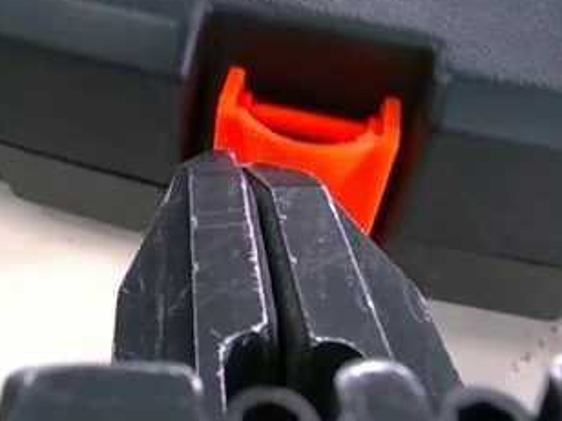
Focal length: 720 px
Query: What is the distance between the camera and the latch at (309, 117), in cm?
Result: Estimated at 12.0cm.
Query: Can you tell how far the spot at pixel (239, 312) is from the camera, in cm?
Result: That's 6.5cm.
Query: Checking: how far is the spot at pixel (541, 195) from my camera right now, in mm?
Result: The depth is 119mm.
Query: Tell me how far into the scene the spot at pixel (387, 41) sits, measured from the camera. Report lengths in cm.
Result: Approximately 11.4cm.
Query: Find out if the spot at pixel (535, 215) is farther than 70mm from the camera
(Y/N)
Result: Y
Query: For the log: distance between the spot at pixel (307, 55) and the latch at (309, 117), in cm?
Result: Somewhere around 1.0cm.
